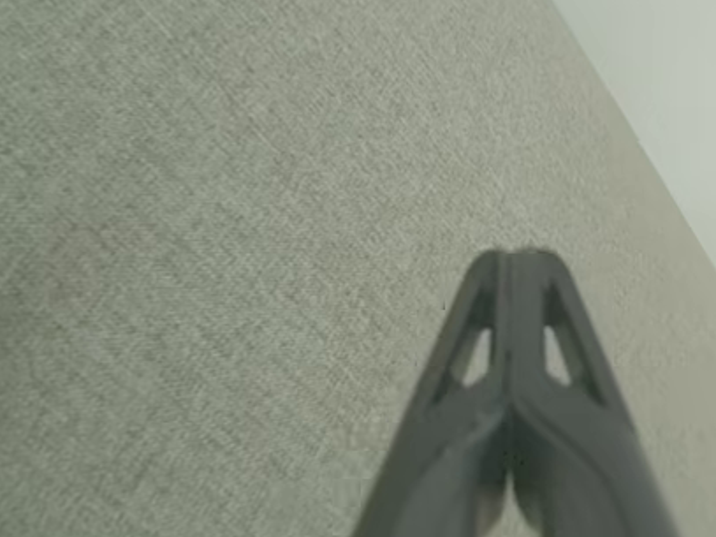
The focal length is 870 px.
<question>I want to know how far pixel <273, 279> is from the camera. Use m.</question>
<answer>Depth: 0.190 m.</answer>
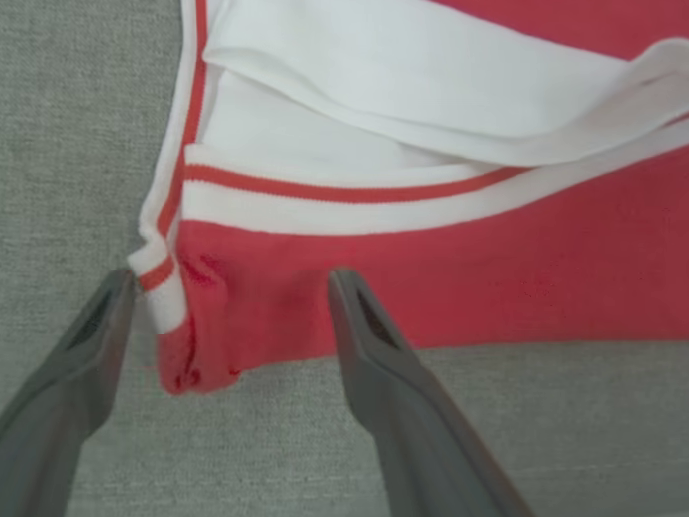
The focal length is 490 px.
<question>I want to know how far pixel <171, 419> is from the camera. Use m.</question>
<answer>Depth: 0.122 m.</answer>
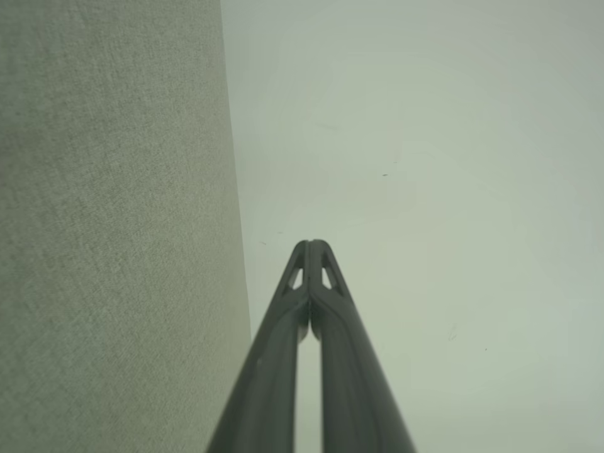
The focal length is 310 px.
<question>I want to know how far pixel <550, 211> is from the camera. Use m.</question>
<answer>Depth: 0.521 m.</answer>
